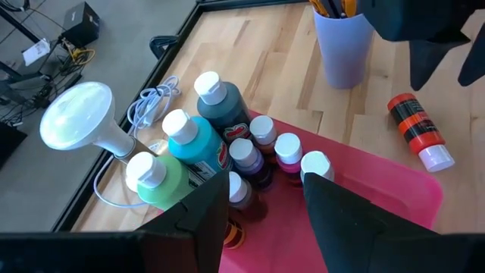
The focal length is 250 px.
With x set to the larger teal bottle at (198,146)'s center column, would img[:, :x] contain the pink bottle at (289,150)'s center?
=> no
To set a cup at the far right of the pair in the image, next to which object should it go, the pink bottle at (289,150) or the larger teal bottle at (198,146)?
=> the pink bottle
